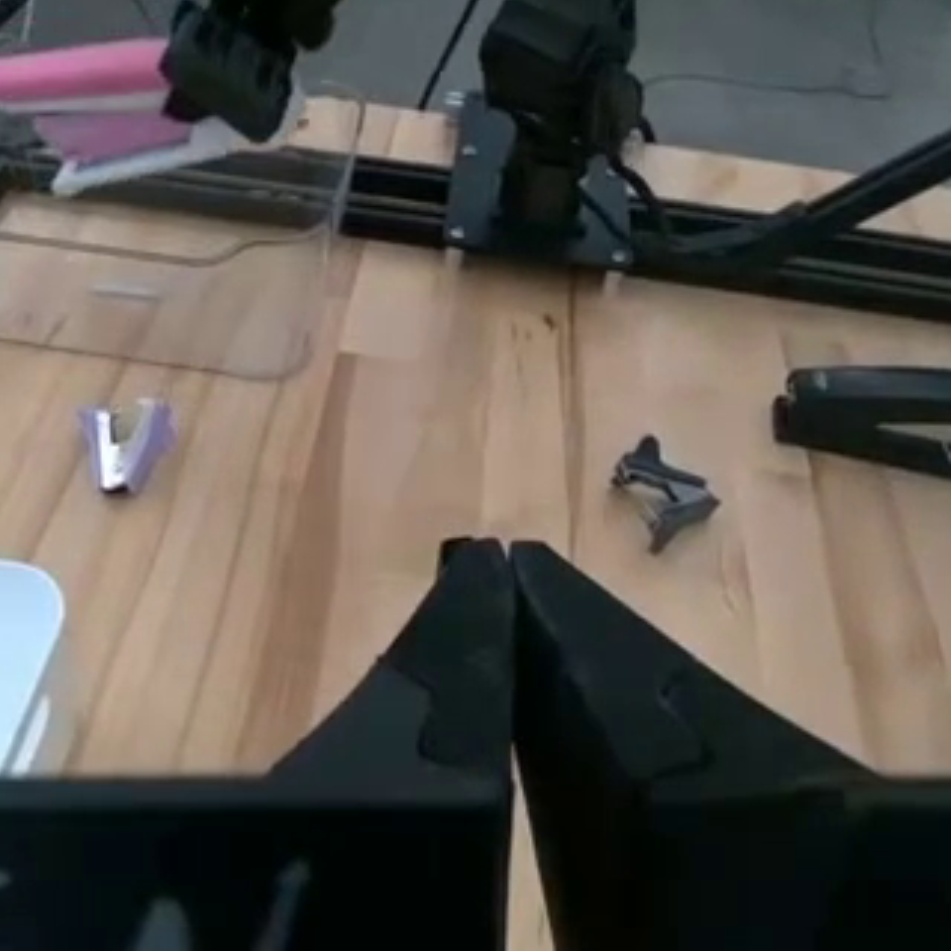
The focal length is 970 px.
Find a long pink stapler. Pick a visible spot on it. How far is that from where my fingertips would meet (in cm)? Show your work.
Where the fingertips would meet: pixel (513, 593), depth ≈ 11.0 cm
Long pink stapler: pixel (90, 90), depth ≈ 42.7 cm
Forward = object depth - fingertip depth = 42.7 - 11.0 = 31.7 cm
Right of the fingertips ≈ -15.9 cm
Down from the fingertips ≈ -16.8 cm
Straight-line distance = sqrt(forward^2 + right^2 + down^2) = sqrt(31.7^2 + (-15.9)^2 + (-16.8)^2) = 39.2 cm
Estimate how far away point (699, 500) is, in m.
0.50
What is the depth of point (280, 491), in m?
0.49
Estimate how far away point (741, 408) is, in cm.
57.5
